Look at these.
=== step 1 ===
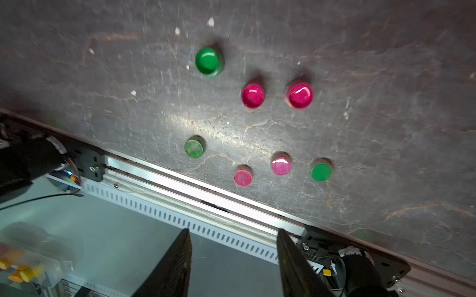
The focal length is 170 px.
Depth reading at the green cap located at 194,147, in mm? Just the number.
279
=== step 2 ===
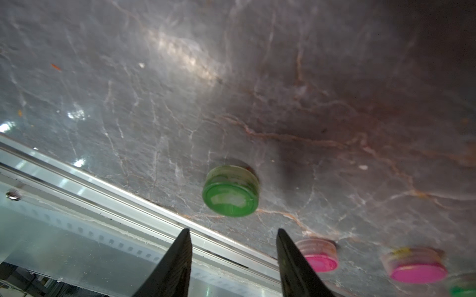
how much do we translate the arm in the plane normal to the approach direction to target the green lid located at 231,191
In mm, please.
left 3; up 26
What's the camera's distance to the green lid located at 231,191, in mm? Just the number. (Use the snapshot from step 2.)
92
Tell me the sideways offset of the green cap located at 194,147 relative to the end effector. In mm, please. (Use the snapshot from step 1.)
left 70
